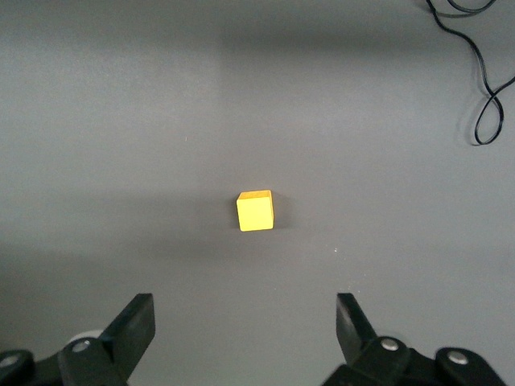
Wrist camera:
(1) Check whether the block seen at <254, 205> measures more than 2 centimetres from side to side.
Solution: yes
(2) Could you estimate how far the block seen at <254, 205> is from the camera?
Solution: ~46.9 centimetres
